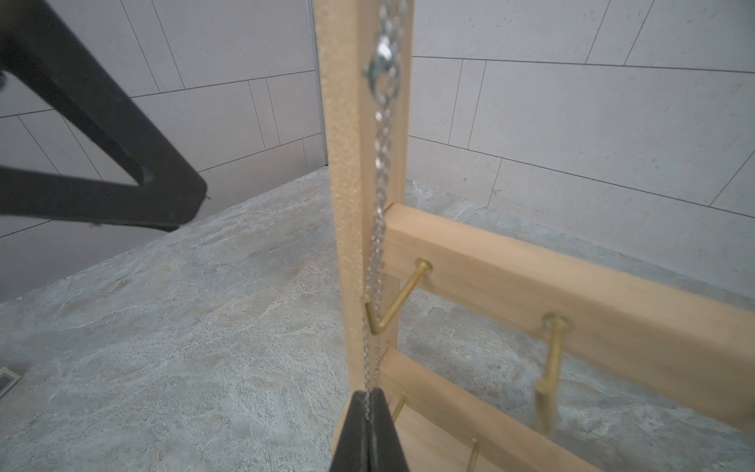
| remaining fingertip advance to the brass hook at x=423, y=264 (centimeters) | 1.5 |
| wrist image vertical delta from the tool axis to the brass hook at x=423, y=264 (centimeters; use signs: + is up) | 4.4 |
| hand lateral shift for the brass hook at x=423, y=264 (centimeters; count left as positive) | -1.8 |
